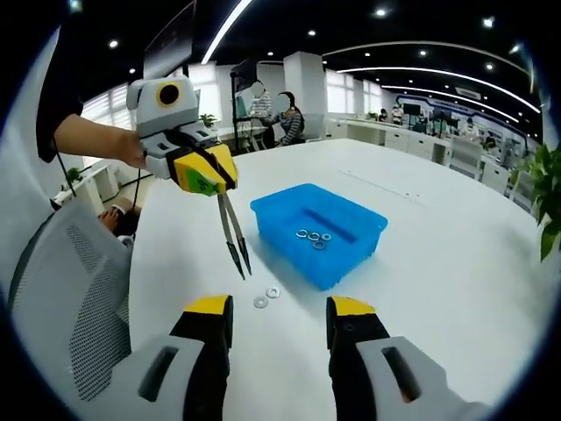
In terms of depth, which comes first from the camera: the spot at pixel (355, 98) or the spot at pixel (325, 248)?
The spot at pixel (325, 248)
camera to the spot at pixel (250, 246) distance pls
0.27 metres
Please report the distance between the lens and the spot at pixel (202, 92).
3.35 metres
Depth estimate for the spot at pixel (426, 146), please.
1.74 metres
